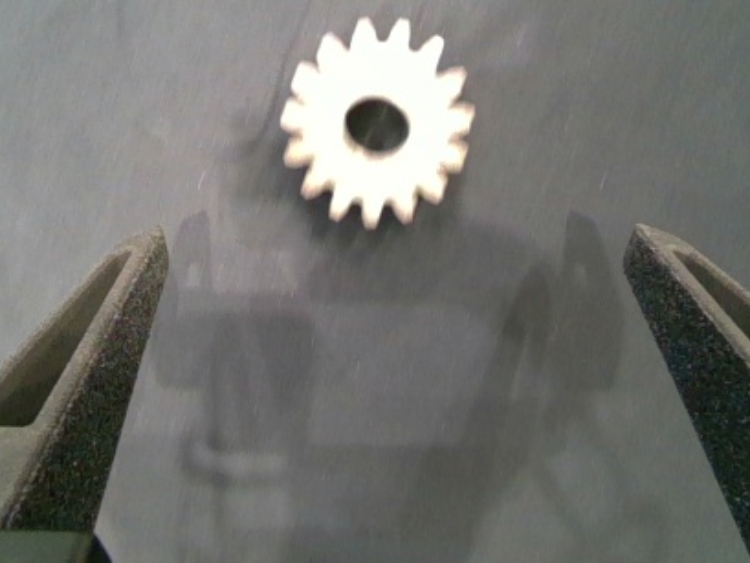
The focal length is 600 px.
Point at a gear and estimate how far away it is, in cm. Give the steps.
Location: (400, 149)
Endpoints: (351, 204), (408, 23)
Apparent span = √((408 - 351)² + (204 - 23)²) = 190 px
True span ≈ 4.1 cm
Distance from the camera = focal length · true span / apparent span = 600 · 4.1 / 190 = 12.9 cm
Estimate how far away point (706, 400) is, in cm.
9.7
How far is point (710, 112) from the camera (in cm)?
15.3
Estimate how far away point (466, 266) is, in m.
0.166
